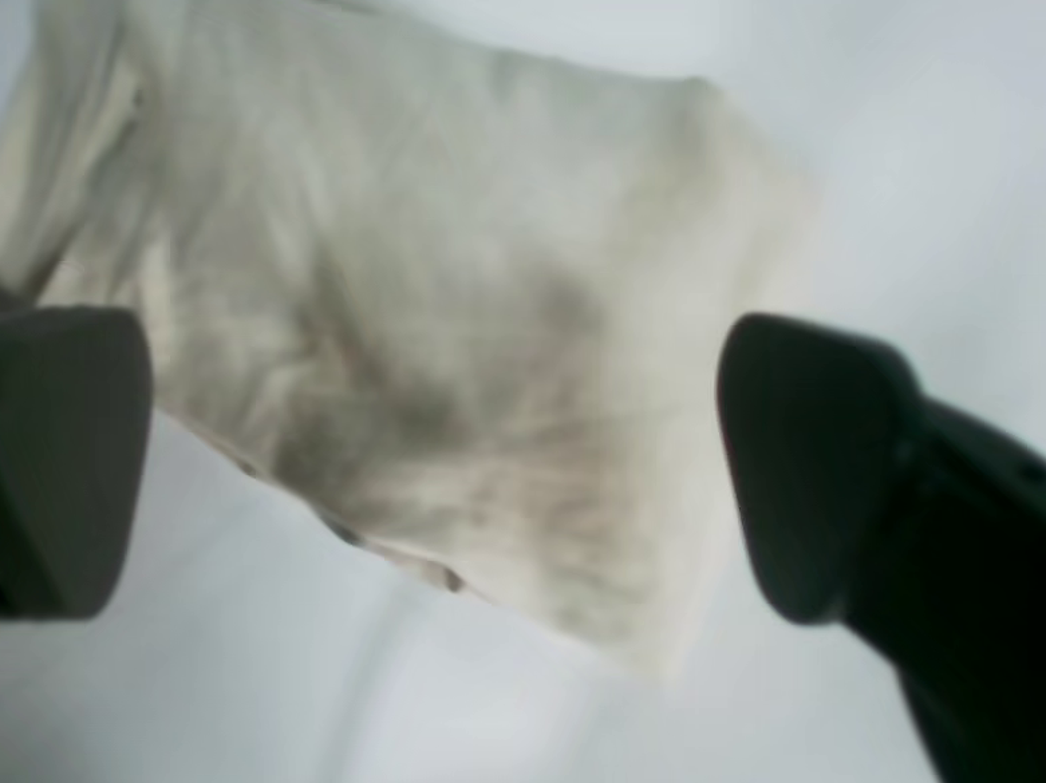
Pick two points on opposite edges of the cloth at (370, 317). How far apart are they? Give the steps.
Actual size ~ 18.7 cm
Edge pixels: (305, 499), (469, 42)
Apparent size = sqrt((469 - 305)**2 + (499 - 42)**2) = 486 px
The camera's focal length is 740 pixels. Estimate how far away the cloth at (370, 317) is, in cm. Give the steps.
Depth = focal length * actual size / apparent size = 740 * 18.7 / 486 = 28.5 cm
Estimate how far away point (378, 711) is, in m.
0.24
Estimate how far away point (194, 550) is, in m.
0.26
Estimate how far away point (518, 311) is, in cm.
25.8
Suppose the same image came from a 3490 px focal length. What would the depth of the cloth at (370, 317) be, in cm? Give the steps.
Depth = focal length * actual size / apparent size = 3490 * 18.7 / 486 = 134.3 cm
